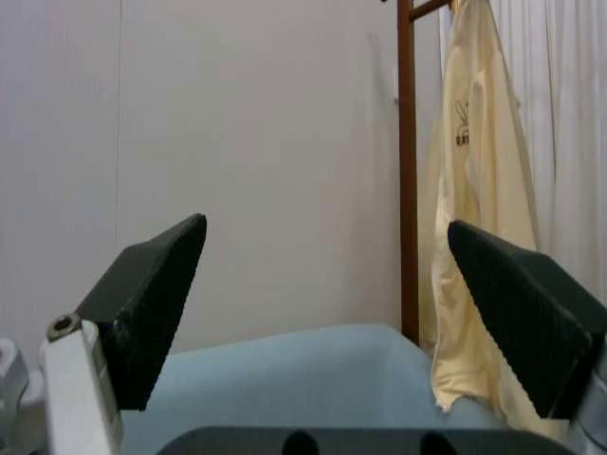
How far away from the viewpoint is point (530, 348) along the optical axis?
0.088 metres

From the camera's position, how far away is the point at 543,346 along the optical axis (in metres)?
0.083

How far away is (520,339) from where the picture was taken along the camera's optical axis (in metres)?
0.092

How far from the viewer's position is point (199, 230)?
0.387 feet

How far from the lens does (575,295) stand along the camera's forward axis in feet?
0.270

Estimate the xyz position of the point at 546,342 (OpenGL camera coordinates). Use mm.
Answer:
(67, -23, -82)

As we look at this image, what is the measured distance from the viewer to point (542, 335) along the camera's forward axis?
0.083 metres

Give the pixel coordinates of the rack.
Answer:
(408, 190)

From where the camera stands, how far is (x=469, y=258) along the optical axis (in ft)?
0.378

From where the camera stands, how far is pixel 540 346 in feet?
0.276
